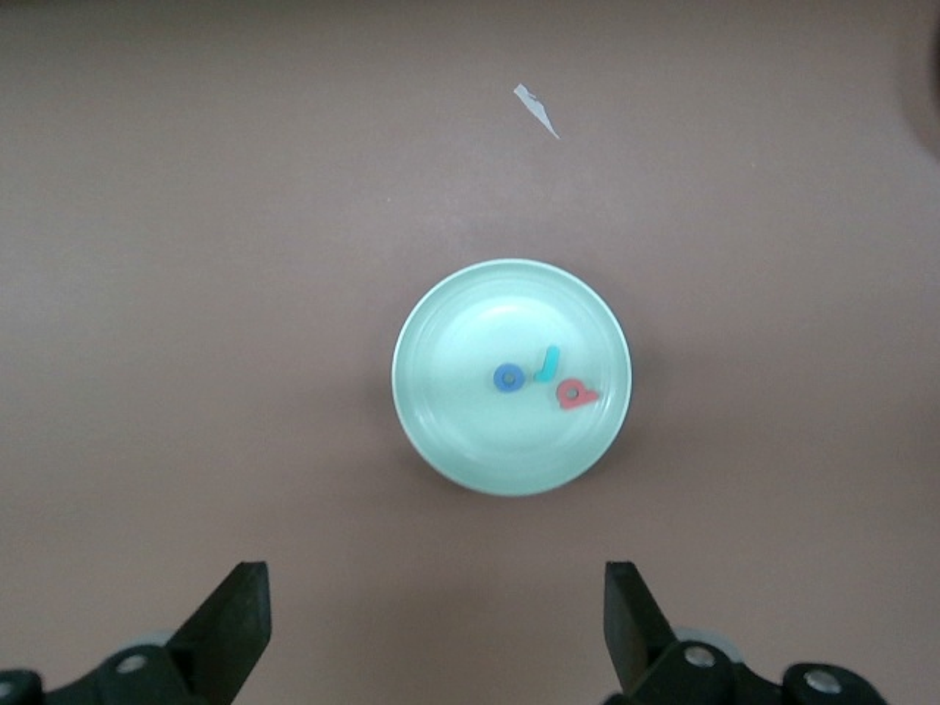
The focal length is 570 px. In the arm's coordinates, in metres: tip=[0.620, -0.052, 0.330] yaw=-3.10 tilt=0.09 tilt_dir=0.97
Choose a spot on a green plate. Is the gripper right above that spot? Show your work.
Green plate: pixel (510, 366)
Spot straight below the gripper: (483, 369)
Error right in the picture ≈ 0.023 m
Error up in the picture ≈ 0.003 m
Picture right, in the arm's axes = (cos(yaw), sin(yaw)) = (cos(-3.10), sin(-3.10)) = (-0.999, -0.042)
Picture up, in the arm's axes = (-sin(yaw), cos(yaw)) = (0.042, -0.999)
Move = error right × picture right + error up × picture up = 0.023 × (-0.999, -0.042) + 0.003 × (0.042, -0.999) = (-0.023, -0.004) m
Target = tip + move = (0.620, -0.052) + (-0.023, -0.004) = (0.597, -0.056) m
Length of the move = √((-0.023)² + (-0.004)²) = 0.023 m
Lined up (within 0.02 m)? 0.023 ≥ 0.02, so no
